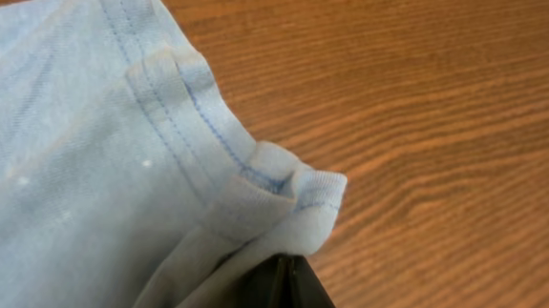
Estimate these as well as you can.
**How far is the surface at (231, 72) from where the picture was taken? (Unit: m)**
I'd say 0.120 m.

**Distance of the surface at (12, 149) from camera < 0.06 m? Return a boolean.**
false

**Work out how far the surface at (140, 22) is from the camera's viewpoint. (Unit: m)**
It's roughly 0.114 m from the lens.

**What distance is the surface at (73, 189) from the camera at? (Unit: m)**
0.095 m, roughly.

